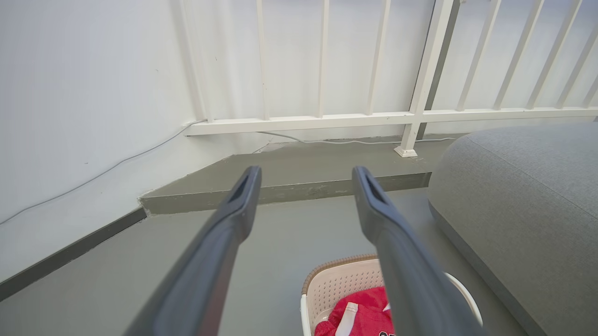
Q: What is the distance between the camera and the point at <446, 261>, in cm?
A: 59
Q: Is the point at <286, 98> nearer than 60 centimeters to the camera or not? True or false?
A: False
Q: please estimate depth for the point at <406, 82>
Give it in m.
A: 1.00
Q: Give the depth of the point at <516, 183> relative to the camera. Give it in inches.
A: 17
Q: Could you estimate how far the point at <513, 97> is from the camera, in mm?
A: 903
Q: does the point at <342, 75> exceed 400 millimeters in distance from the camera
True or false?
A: True
